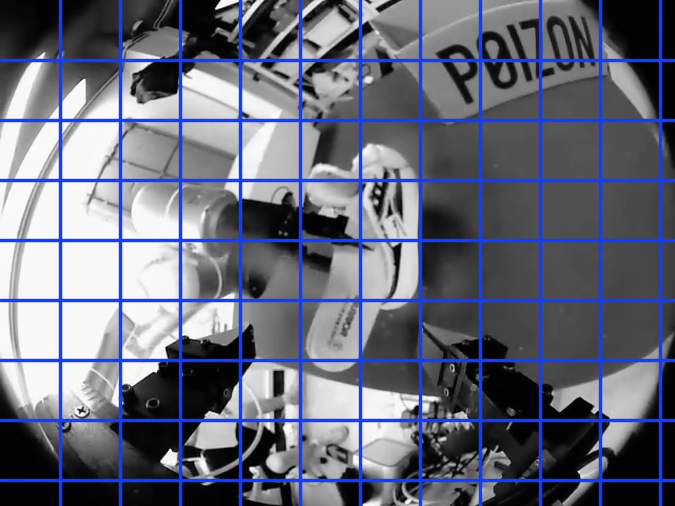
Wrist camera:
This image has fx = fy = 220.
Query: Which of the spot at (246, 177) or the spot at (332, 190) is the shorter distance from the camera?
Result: The spot at (332, 190) is nearer.
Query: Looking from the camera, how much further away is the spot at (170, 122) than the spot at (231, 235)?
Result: Around 104.5 centimeters, I think.
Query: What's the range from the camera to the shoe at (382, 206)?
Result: 26.1 centimeters, roughly.
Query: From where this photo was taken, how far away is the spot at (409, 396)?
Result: Somewhere near 79.5 centimeters.
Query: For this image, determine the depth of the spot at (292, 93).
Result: Depth: 201.3 centimeters.
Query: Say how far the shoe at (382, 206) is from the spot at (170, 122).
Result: 209.8 centimeters
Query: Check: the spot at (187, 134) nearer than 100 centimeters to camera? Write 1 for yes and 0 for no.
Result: 0
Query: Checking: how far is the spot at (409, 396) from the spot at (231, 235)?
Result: The distance is about 97.4 centimeters.
